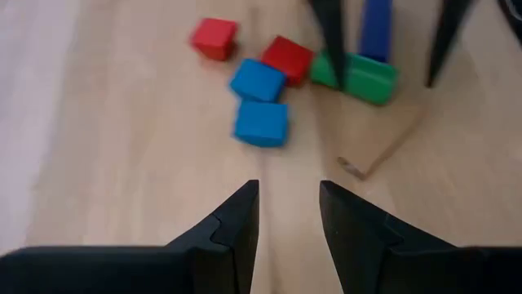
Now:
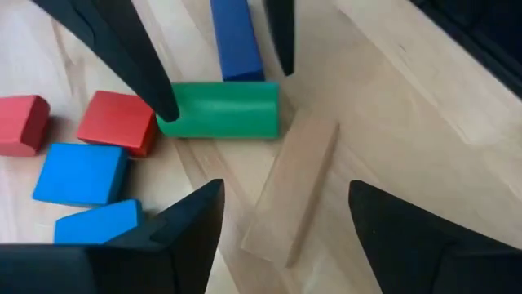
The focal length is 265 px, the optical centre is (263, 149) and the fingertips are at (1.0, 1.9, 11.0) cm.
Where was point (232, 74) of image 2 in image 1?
[367, 53]
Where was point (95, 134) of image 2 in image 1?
[272, 61]
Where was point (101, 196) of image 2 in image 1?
[268, 97]
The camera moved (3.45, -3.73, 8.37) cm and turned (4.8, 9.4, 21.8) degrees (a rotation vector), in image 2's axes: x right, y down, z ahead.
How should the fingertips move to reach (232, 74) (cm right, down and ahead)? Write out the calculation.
Match in image 1: (367, 53)
Lens distortion: small
Corrected for the turn = (367, 53) rotated by (-4.8, -9.4, -21.8) degrees = (283, 59)
Disparity in x = 283 - 232 = 51 px
Pixels from centre = 283 - 263 = 20 px
Depth = (focal length * move right - pixels from centre * move ahead) / disparity = (265 * 3.45 - 20 * 8.37) / 51 = (914.25 - 167.4) / 51 = 746.85 / 51 = 14.6 cm
Right of the camera = (x - centre x) * depth / focal length = (232 - 263) * 14.6 / 265 = -1.7 cm
Down from the camera = (y - centre y) * depth / focal length = (74 - 149) * 14.6 / 265 = -4.1 cm
Offset = (right, down, depth) - fingertips = (-1.7, -4.1, 14.6) - (1.0, 1.9, 11.0) = (-2.7, -6.0, 3.6) cm
Between the fingers? no
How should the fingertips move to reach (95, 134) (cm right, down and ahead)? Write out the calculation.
Match in image 1: (272, 61)
Lens distortion: small
Corrected for the turn = (272, 61) rotated by (-4.8, -9.4, -21.8) degrees = (200, 94)
Disparity in x = 200 - 95 = 105 px
Pixels from centre = 200 - 263 = -63 px
Depth = (focal length * move right - pixels from centre * move ahead) / disparity = (265 * 3.45 - (-63) * 8.37) / 105 = (914.25 - (-527.31)) / 105 = 1441.56 / 105 = 13.7 cm
Right of the camera = (x - centre x) * depth / focal length = (95 - 263) * 13.7 / 265 = -8.7 cm
Down from the camera = (y - centre y) * depth / focal length = (134 - 149) * 13.7 / 265 = -0.8 cm
Offset = (right, down, depth) - fingertips = (-8.7, -0.8, 13.7) - (1.0, 1.9, 11.0) = (-9.7, -2.7, 2.7) cm
Between the fingers? no
